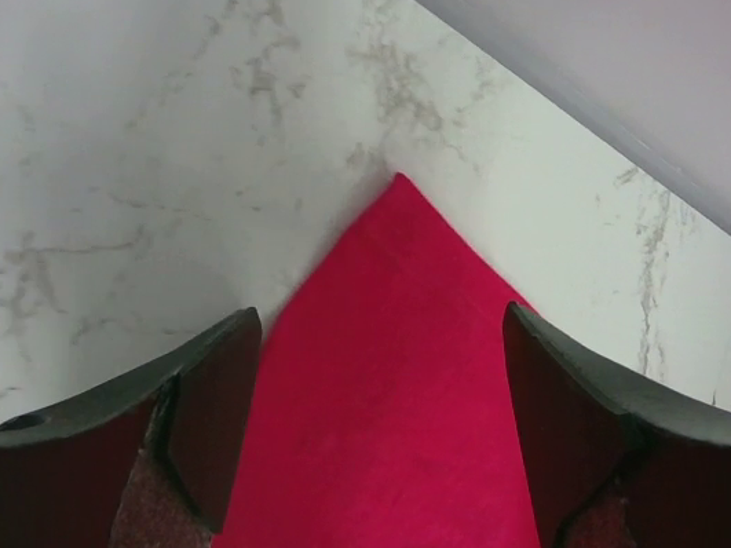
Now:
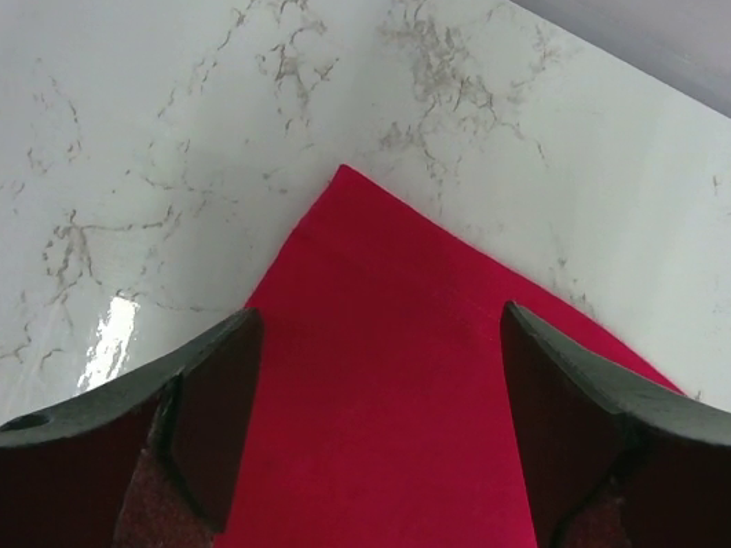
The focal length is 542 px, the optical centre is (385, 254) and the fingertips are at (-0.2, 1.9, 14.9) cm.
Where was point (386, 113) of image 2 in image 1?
[351, 133]
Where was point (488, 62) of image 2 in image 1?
[438, 88]
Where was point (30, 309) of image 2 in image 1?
out of view
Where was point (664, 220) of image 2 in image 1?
[562, 231]
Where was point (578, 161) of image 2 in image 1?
[505, 181]
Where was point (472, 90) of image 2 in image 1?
[425, 113]
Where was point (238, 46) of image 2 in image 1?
[213, 56]
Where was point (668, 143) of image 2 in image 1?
[568, 166]
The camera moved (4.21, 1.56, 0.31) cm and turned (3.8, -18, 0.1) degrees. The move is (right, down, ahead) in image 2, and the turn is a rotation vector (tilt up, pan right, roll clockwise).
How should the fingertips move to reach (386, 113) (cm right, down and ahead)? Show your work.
Match in image 1: (351, 133)
Lens distortion: small
Without the rotation = (351, 133) rotated by (-3.8, 18, -0.1) degrees = (523, 167)
Disparity in x = 523 - 386 = 137 px
Pixels from centre = 523 - 385 = 138 px
Depth = (focal length * move right - pixels from centre * move ahead) / disparity = (542 * 4.21 - 138 * 0.31) / 137 = (2281.82 - 42.78) / 137 = 2239.04 / 137 = 16.3 cm
Right of the camera = (x - centre x) * depth / focal length = (386 - 385) * 16.3 / 542 = 0.0 cm
Down from the camera = (y - centre y) * depth / focal length = (113 - 254) * 16.3 / 542 = -4.2 cm
From the fingertips = (right, down, depth) - fingertips = (0.0, -4.2, 16.3) - (-0.2, 1.9, 14.9) = (0.2, -6.1, 1.4) cm
If I closed now, would that point be between the fingertips? no
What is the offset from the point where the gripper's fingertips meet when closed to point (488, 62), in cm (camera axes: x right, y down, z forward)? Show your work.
Match in image 1: (438, 88)
Lens distortion: small
Without the rotation = (438, 88) rotated by (-3.8, 18, -0.1) degrees = (619, 114)
Disparity in x = 619 - 488 = 131 px
Pixels from centre = 619 - 385 = 234 px
Depth = (focal length * move right - pixels from centre * move ahead) / disparity = (542 * 4.21 - 234 * 0.31) / 131 = (2281.82 - 72.54) / 131 = 2209.28 / 131 = 16.9 cm
Right of the camera = (x - centre x) * depth / focal length = (488 - 385) * 16.9 / 542 = 3.2 cm
Down from the camera = (y - centre y) * depth / focal length = (62 - 254) * 16.9 / 542 = -6.0 cm
From the fingertips = (right, down, depth) - fingertips = (3.2, -6.0, 16.9) - (-0.2, 1.9, 14.9) = (3.4, -7.9, 2.0) cm
If I closed now, would that point be between the fingertips? no
